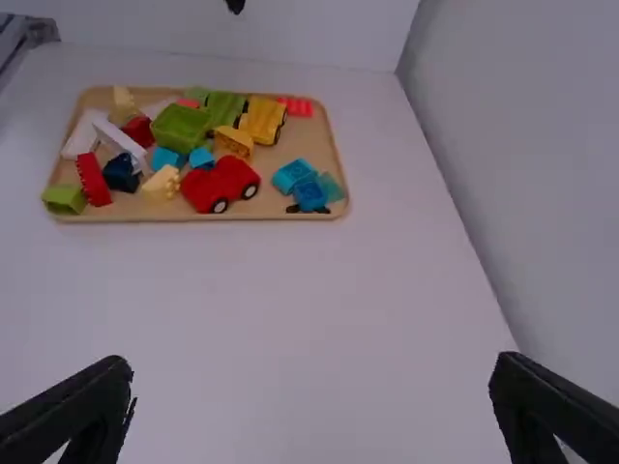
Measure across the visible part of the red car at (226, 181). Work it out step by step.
True span ≈ 9.1 cm
Opposite edges: (188, 200), (251, 169)
Span in pixels = √((251 − 188)² + (200 − 169)²) = 70 px
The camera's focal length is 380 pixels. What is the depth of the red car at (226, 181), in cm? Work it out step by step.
Distance from the camera = focal length × true span / span in pixels = 380 × 9.1 / 70 = 49.4 cm
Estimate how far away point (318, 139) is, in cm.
60.5
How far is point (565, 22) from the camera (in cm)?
41.0
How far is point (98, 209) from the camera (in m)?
0.454
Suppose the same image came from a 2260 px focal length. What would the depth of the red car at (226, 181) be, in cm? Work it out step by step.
Distance from the camera = focal length × true span / span in pixels = 2260 × 9.1 / 70 = 293.8 cm
